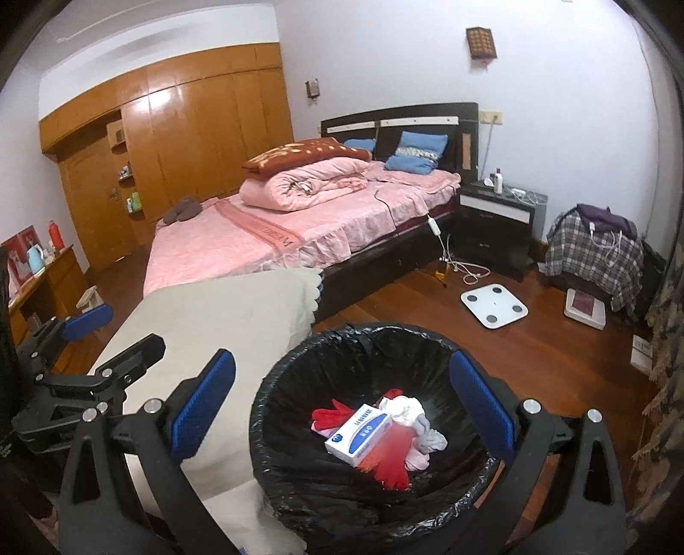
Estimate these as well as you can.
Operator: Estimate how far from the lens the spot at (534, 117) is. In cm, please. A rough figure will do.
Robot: 103
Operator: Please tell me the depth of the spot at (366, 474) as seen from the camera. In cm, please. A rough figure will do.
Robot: 31
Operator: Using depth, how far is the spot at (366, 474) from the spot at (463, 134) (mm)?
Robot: 1896
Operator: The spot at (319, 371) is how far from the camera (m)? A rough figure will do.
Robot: 0.41
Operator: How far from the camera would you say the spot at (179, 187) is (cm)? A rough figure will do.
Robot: 272
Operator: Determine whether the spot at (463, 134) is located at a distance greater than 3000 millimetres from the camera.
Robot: No.
